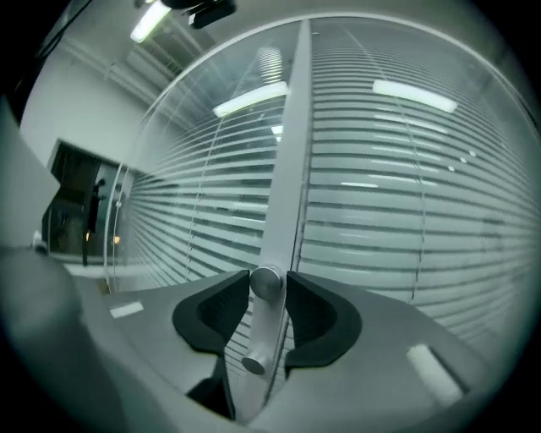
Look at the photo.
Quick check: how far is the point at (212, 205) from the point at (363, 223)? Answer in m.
0.222 m
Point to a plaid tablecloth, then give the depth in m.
no plaid tablecloth in view
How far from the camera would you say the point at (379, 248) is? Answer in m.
0.100 m
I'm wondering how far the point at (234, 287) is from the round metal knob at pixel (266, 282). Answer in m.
0.038 m
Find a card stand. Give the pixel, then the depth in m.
no card stand visible
